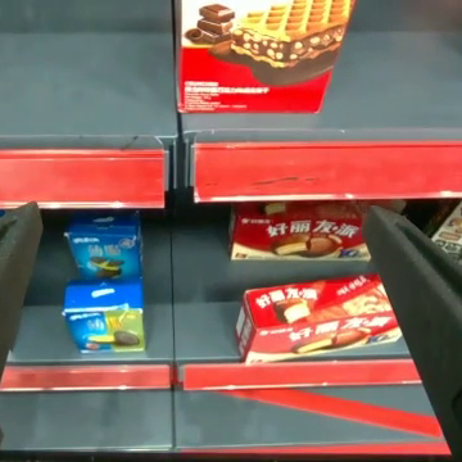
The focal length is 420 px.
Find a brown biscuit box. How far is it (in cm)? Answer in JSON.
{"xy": [258, 51], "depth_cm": 25.9}
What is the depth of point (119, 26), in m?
0.38
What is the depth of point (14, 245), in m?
0.10
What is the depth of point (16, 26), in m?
0.38
